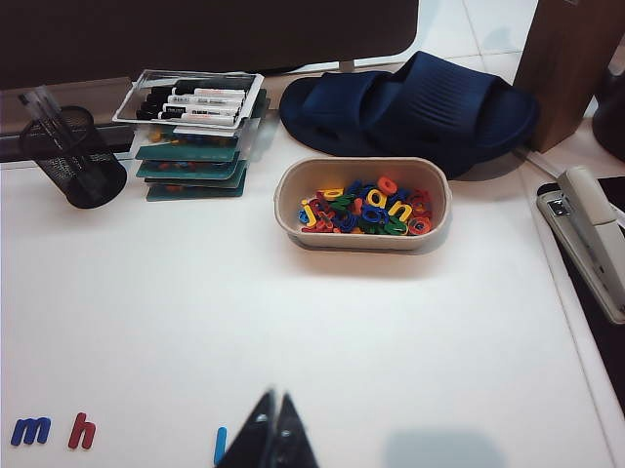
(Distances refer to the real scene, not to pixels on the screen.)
[request] Between the spot at (193, 264) and the spot at (572, 271), how far is it?
[reply] About 413 millimetres.
[request] Depth of the spot at (193, 264) from the viewer?
[reply] About 522 millimetres.
[request] Determine the distance from the spot at (468, 309) to the spot at (342, 22).
[reply] About 424 millimetres.
[request] Verify: the spot at (468, 309) has smaller depth from the camera than the spot at (342, 22).
[reply] Yes.
